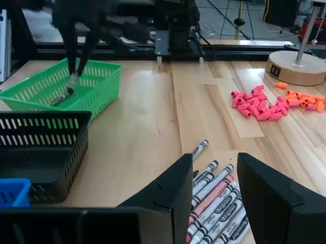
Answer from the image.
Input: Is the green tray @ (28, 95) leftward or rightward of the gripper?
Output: left
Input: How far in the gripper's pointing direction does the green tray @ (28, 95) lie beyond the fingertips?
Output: about 231 mm
